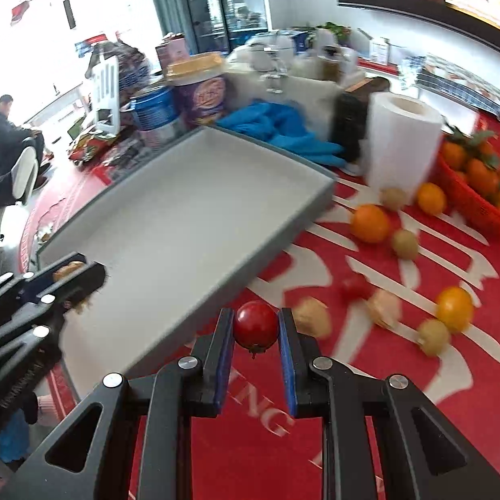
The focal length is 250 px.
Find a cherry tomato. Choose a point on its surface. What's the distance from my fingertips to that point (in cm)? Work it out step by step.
Where the fingertips would meet: pixel (258, 319), depth ≈ 12.9 cm
Cherry tomato: pixel (255, 324), depth ≈ 10.3 cm
Ahead = object depth - fingertip depth = 10.3 - 12.9 = -2.6 cm
Right of the fingertips ≈ -0.2 cm
Down from the fingertips ≈ -0.5 cm
Total distance = √(ahead² + right² + down²) = √((-2.6)² + (-0.2)² + (-0.5)²) = 2.7 cm
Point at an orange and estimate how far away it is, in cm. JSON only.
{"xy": [369, 222], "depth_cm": 18.9}
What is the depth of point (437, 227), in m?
0.207
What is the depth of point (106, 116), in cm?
31.2
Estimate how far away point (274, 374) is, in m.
0.154
